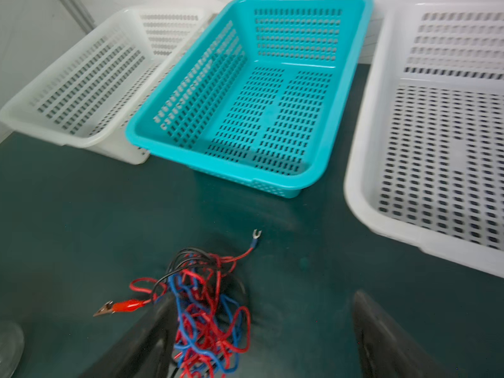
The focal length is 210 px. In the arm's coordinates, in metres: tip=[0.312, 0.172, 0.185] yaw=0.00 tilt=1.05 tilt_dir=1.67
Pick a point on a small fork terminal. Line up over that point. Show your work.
Small fork terminal: at (256, 233)
Spot straight below the gripper: (288, 319)
Offset right in the image ~ -0.036 m
Offset up in the image ~ 0.095 m
Image right, in the arm's axes = (cos(yaw), sin(yaw)) = (cos(0.00), sin(0.00)) = (1.000, 0.000)
Image up, in the arm's axes = (-sin(yaw), cos(yaw)) = (0.000, 1.000)
Move = offset right * image right + offset up * image up = -0.036 * (1.000, 0.000) + 0.095 * (0.000, 1.000) = (-0.036, 0.095) m
Goal = tip + move = (0.312, 0.172) + (-0.036, 0.095) = (0.276, 0.267) m
Distance to move = sqrt((-0.036)**2 + 0.095**2) = 0.102 m
Already lined up (within 0.02 m)? 0.102 >= 0.02, so no
